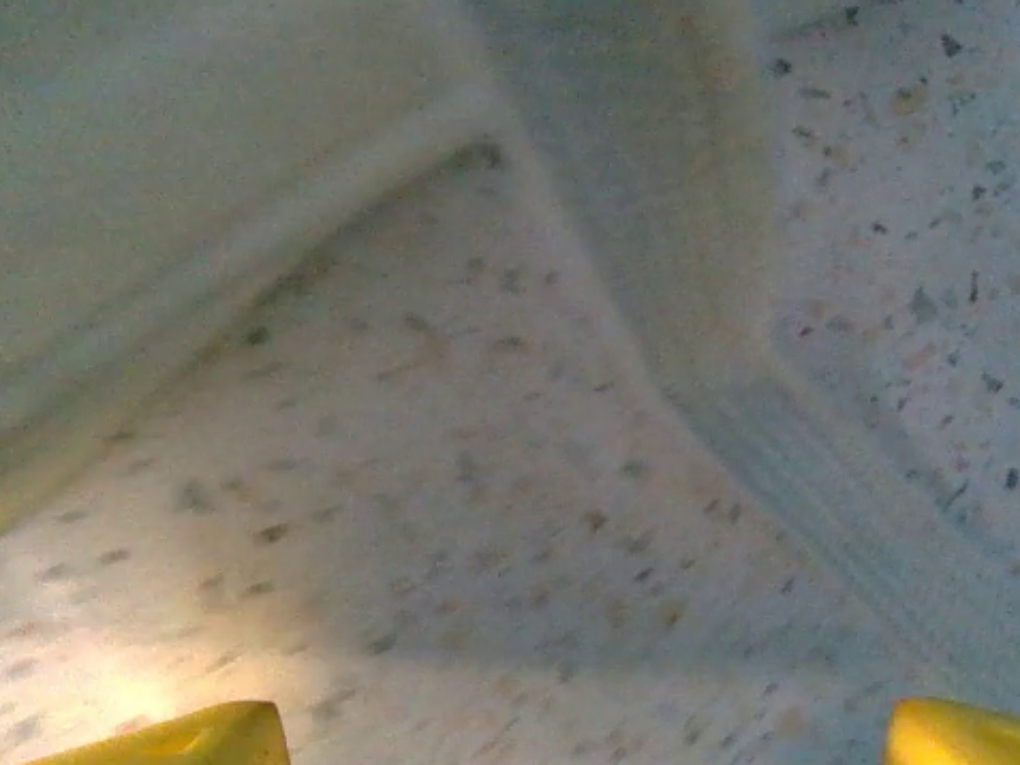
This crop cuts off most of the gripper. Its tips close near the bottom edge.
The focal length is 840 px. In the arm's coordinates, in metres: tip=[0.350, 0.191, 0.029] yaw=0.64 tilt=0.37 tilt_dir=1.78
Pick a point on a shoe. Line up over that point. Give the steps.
Shoe: pixel (142, 167)
Spot straight below the gripper: (562, 677)
Error right in the image ≈ -0.047 m
Error up in the image ≈ 0.065 m
Image right, in the arm's axes = (cos(yaw), sin(yaw)) = (cos(0.64), sin(0.64)) = (0.802, 0.597)
Image up, in the arm's axes = (-sin(yaw), cos(yaw)) = (-0.597, 0.802)
Move = error right × image right + error up × image up = -0.047 × (0.802, 0.597) + 0.065 × (-0.597, 0.802) = (-0.076, 0.024) m
New position = tip + move = (0.350, 0.191) + (-0.076, 0.024) = (0.274, 0.215) m
Length of the move = √((-0.076)² + 0.024²) = 0.080 m
Lined up before the move (within 0.02 m)? 0.080 ≥ 0.02, so no
